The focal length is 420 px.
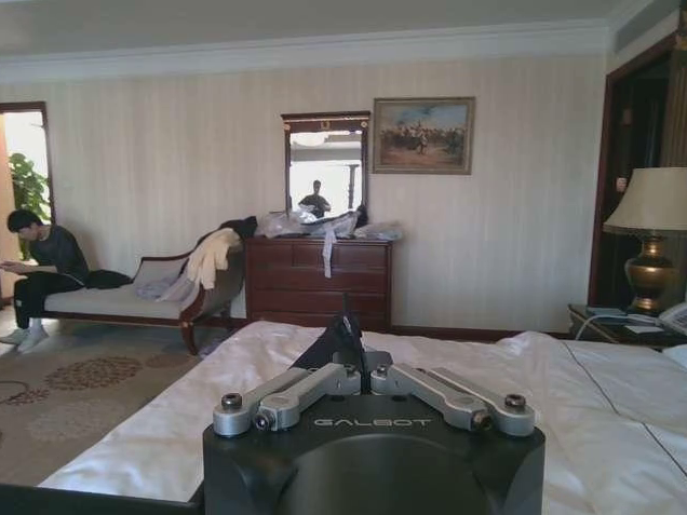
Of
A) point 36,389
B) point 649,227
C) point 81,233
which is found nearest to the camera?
point 649,227

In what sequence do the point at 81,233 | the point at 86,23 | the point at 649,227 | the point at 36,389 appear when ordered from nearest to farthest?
the point at 649,227 → the point at 36,389 → the point at 86,23 → the point at 81,233

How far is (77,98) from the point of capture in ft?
13.029

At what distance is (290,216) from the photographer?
3.474 meters

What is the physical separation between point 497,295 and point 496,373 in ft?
7.630

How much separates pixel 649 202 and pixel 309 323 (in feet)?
7.550

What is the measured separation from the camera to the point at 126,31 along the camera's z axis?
336.6 cm

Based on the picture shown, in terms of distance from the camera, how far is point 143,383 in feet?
8.900

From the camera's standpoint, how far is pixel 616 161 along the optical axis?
10.491 ft

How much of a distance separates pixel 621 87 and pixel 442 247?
1.748 meters

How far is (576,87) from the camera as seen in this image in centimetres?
329.0

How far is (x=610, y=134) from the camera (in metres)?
3.182

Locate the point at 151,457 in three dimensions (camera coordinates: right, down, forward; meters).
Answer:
(-0.402, 0.420, 0.870)

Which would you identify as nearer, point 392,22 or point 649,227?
point 649,227

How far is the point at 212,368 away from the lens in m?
1.374

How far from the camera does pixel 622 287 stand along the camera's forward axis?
127.84 inches

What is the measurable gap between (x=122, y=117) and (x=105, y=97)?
0.251 metres

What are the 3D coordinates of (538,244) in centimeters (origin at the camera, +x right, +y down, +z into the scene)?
(159.9, -10.6, 348.2)

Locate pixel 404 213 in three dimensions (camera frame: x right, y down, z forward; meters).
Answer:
(0.519, -0.377, 3.623)

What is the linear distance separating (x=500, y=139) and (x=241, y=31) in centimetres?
227.1

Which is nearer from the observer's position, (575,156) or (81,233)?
(575,156)

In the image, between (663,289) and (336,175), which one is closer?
(663,289)

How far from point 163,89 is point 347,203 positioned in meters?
1.995
